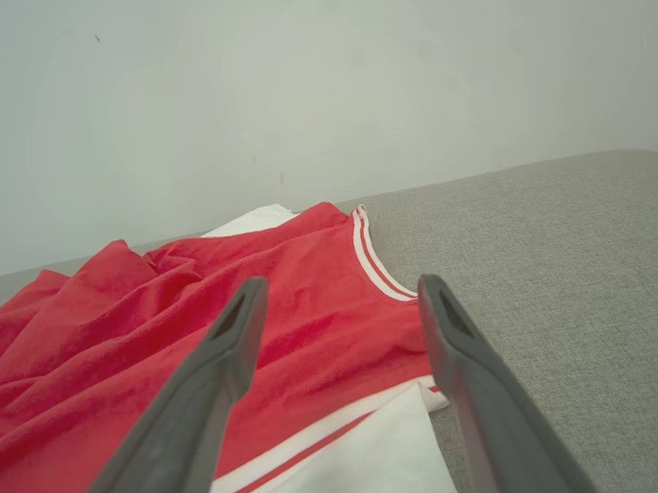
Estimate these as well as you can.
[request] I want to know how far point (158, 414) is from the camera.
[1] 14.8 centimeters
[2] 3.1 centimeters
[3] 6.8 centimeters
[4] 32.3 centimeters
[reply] 3
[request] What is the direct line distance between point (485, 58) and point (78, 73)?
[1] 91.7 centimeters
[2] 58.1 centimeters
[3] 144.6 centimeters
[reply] 2
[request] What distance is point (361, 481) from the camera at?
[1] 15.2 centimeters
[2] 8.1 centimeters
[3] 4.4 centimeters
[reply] 1
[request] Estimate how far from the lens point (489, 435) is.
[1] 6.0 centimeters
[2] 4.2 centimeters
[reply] 1
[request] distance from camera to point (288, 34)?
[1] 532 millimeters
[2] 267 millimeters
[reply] 1
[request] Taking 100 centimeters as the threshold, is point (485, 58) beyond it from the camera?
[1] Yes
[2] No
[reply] 2
